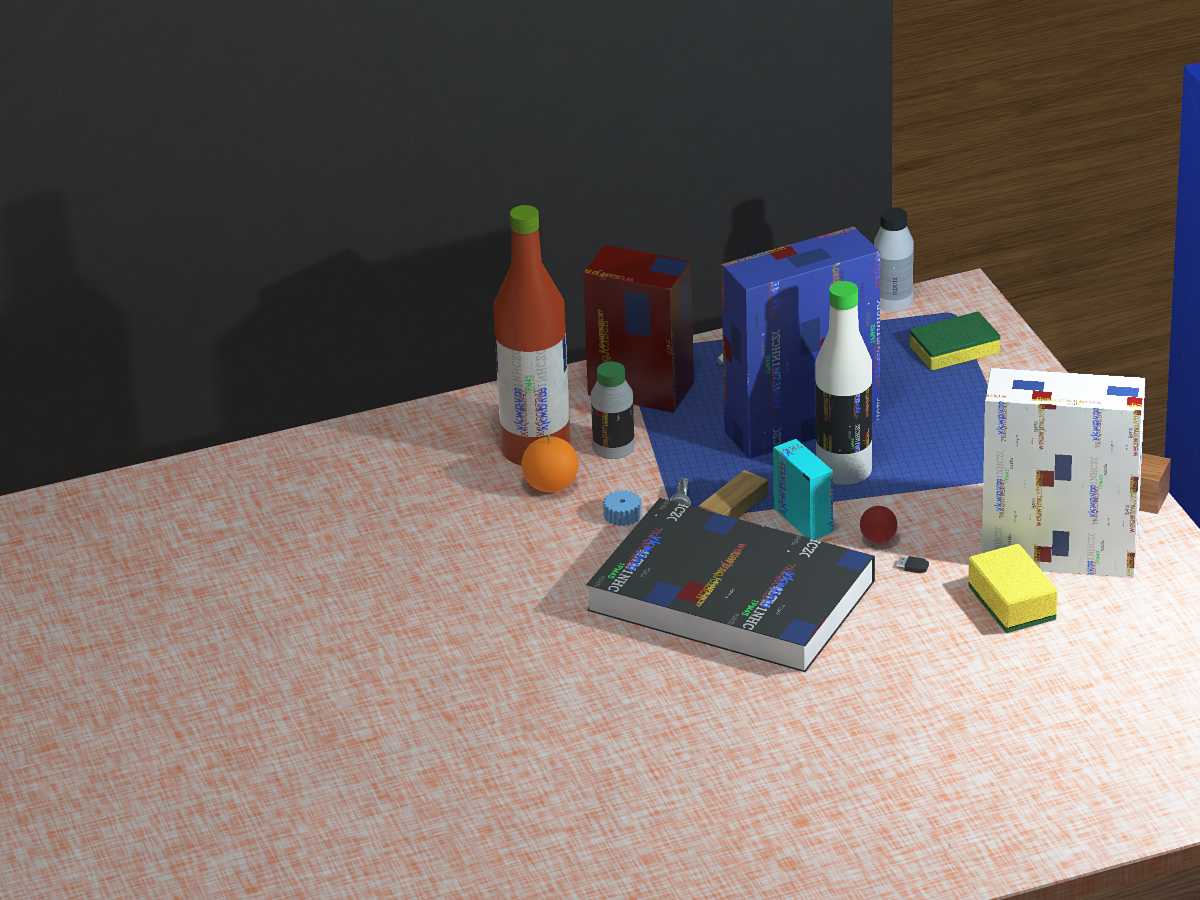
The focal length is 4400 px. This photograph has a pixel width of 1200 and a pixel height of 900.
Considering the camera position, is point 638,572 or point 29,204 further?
point 29,204

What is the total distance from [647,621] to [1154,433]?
6.109 ft

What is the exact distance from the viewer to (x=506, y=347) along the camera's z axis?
4700mm

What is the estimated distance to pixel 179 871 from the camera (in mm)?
4239

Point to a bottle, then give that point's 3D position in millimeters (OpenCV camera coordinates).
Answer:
[844,391], at (259, -62, 4662)

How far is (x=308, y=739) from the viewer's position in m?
4.400

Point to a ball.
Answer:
[878,524]

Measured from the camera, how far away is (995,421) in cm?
449.3

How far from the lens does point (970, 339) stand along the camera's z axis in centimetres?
491.1

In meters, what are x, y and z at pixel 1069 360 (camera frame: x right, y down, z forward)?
(0.682, -0.130, 6.389)

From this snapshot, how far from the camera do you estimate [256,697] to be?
4.459 meters

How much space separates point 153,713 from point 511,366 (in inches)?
22.43

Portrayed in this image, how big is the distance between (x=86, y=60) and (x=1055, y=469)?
1173mm

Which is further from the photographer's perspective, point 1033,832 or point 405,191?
point 405,191

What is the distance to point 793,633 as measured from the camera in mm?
4461

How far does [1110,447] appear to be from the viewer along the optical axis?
4.488 m

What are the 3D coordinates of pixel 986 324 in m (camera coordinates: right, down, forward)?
(0.434, -0.141, 4.935)

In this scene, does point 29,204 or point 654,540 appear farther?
point 29,204

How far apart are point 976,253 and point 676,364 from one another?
1879 mm
